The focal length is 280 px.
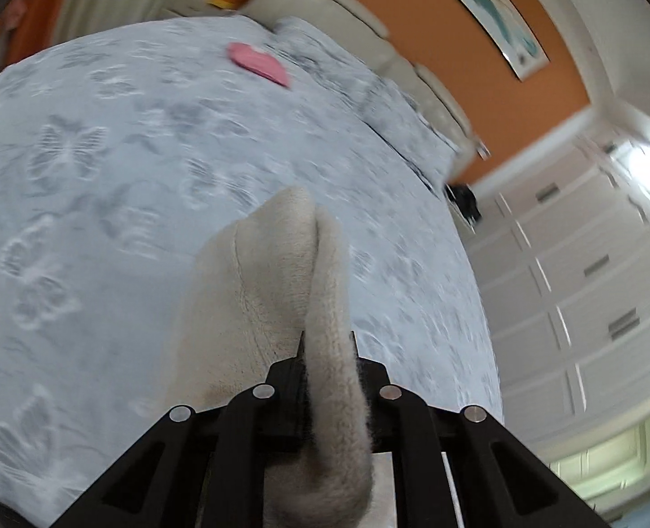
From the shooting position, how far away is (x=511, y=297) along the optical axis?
1608 mm

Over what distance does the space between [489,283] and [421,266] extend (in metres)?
1.41

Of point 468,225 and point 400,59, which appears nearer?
point 400,59

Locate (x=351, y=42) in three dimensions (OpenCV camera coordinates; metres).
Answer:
(0.152, -1.285, 1.225)

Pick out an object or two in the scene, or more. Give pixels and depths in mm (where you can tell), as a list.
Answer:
- orange wall (485, 65): 1360 mm
- sweater (283, 289)

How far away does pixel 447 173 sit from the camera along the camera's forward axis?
58.32 inches

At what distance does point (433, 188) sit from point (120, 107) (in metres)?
1.50

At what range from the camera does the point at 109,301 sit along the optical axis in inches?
8.19

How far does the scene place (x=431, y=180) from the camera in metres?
1.43

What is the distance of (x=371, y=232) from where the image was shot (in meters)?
0.67

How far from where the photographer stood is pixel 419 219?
101.6 cm

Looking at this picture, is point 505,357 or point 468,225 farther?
point 468,225

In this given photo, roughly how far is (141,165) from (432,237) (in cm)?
98.4

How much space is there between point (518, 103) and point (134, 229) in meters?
2.51

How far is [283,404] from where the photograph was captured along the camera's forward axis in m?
0.07

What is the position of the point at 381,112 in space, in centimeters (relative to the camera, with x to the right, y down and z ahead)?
(28.1, -75.9, 121.6)

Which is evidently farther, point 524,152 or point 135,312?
point 524,152

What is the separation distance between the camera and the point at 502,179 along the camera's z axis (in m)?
2.07
